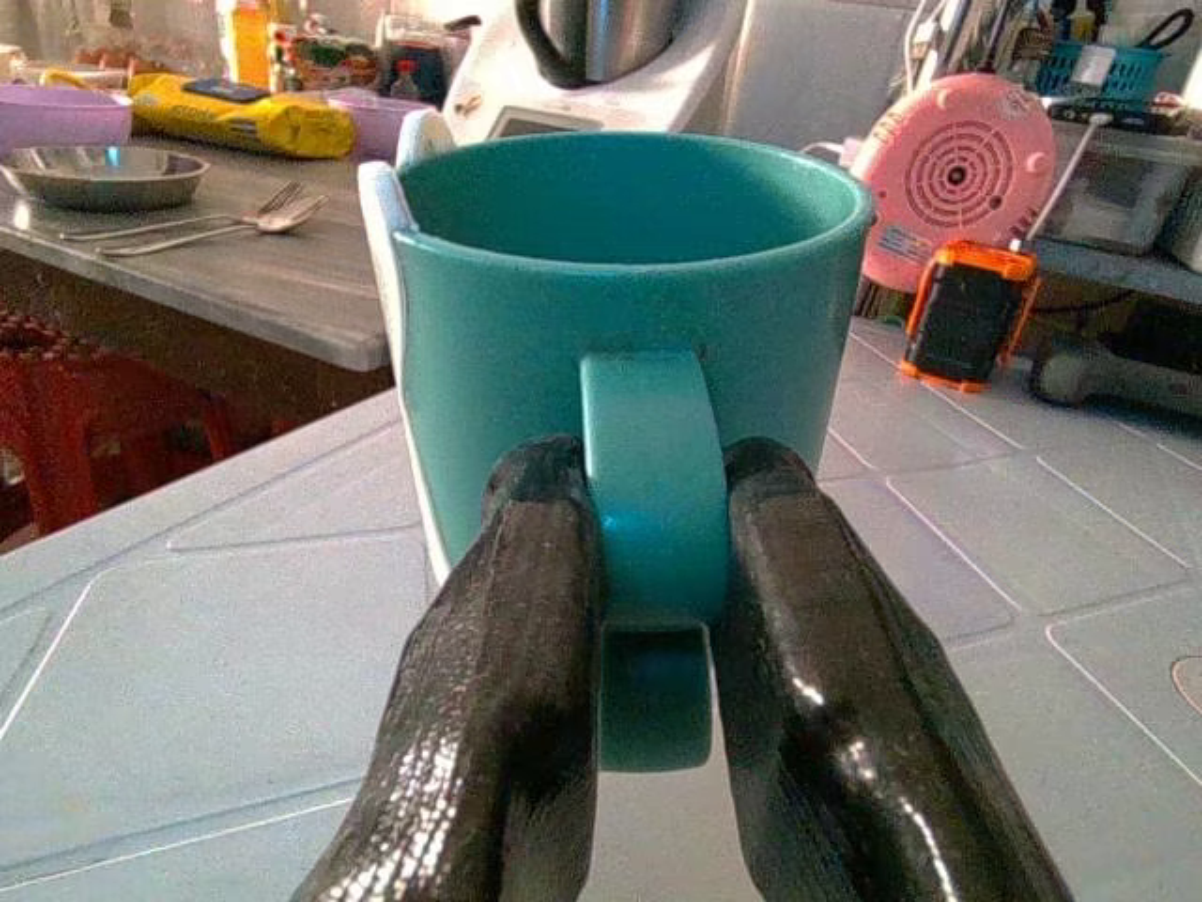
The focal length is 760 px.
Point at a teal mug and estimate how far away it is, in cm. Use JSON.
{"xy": [641, 295], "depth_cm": 9.3}
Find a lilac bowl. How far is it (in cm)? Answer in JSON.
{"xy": [64, 111], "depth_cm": 70.6}
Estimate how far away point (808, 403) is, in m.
0.119
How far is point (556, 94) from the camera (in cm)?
81.5
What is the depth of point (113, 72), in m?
1.204
